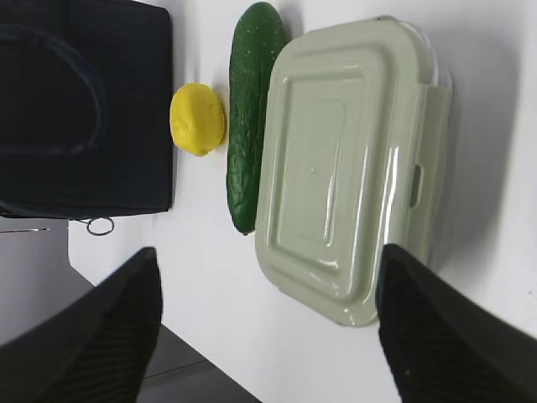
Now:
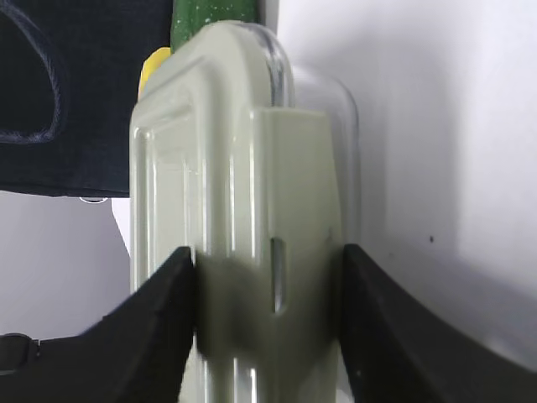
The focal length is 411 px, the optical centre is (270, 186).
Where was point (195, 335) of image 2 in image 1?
on the gripper
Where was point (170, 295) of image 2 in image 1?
on the gripper
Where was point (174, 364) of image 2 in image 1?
on the gripper
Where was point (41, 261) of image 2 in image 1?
out of view
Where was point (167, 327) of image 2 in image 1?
on the gripper
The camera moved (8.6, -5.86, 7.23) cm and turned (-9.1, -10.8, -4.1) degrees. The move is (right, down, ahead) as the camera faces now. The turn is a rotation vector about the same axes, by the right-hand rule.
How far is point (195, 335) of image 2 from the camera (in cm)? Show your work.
In image 1: it moves with the camera, so can't triangulate
Estimated depth ≈ 10.9 cm
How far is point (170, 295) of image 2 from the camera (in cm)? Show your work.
In image 1: it moves with the camera, so can't triangulate
Estimated depth ≈ 9.0 cm
